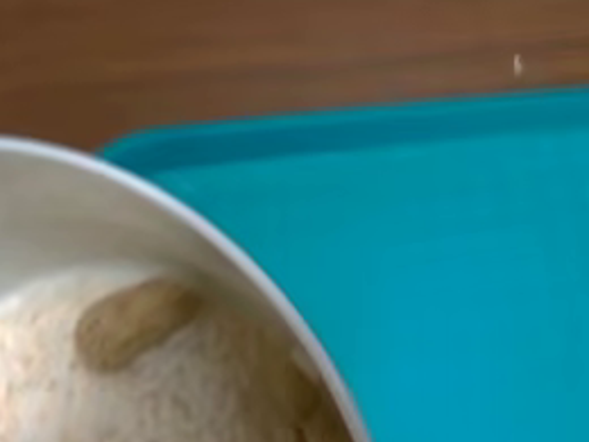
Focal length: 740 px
If you measured from the camera, would pixel (569, 309) or pixel (236, 17) be closer?
Answer: pixel (569, 309)
depth from camera for pixel (223, 366)
Measure in centimetres. Leave out the unit.
Answer: 14
Out of pixel (352, 46) and pixel (121, 341), which one is the farther away?
Answer: pixel (352, 46)
